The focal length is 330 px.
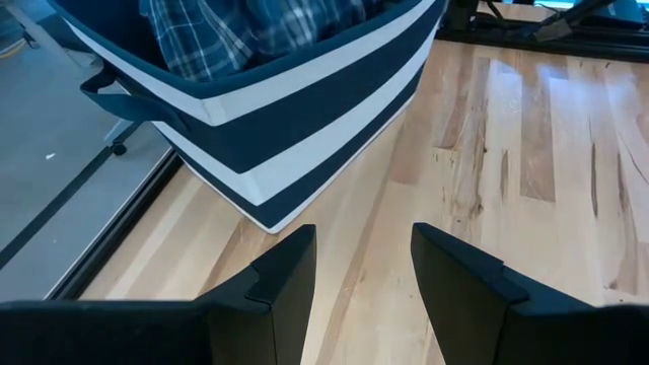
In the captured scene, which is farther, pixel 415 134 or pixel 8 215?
pixel 8 215

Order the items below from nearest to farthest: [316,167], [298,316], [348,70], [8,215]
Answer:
1. [298,316]
2. [348,70]
3. [316,167]
4. [8,215]

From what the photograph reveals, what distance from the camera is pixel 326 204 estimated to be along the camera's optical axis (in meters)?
0.488

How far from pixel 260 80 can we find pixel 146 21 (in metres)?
0.245

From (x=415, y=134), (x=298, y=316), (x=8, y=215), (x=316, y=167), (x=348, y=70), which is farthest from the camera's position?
(x=8, y=215)

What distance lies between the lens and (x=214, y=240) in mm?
459

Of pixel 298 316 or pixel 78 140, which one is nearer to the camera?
pixel 298 316

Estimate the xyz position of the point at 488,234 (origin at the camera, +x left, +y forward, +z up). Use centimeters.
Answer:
(-21.7, 44.1, -6.7)

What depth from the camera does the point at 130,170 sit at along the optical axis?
183.8 centimetres

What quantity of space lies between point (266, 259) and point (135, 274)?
444 mm

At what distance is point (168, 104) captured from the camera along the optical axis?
27.8 cm

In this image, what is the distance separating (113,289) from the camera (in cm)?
42.8

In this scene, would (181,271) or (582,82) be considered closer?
(181,271)

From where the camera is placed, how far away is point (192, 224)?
0.476m

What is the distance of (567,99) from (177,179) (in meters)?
0.704

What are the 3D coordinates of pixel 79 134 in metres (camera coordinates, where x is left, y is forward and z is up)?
(1.606, 2.103, 0.330)

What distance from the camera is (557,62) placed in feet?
2.213

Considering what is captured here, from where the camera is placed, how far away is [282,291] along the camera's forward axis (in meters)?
0.066

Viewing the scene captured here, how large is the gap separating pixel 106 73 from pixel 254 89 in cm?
17.9

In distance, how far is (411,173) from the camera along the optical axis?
1.676ft

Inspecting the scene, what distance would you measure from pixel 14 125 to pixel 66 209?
1.031 meters

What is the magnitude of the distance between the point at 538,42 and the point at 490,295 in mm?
862

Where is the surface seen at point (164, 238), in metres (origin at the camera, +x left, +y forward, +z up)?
(0.232, 0.465, -0.076)
